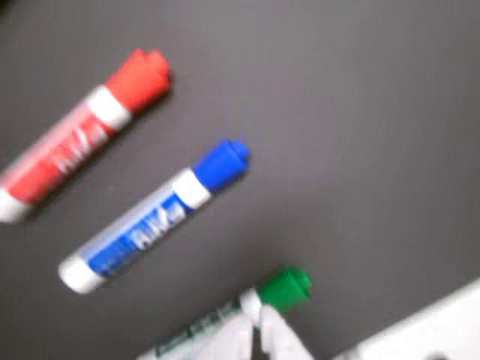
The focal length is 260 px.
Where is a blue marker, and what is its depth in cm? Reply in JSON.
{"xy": [153, 217], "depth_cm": 13.9}
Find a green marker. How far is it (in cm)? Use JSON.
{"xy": [282, 292], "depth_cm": 14.3}
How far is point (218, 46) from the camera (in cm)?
13.4
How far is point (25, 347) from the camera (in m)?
0.185
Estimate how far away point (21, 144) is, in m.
0.152
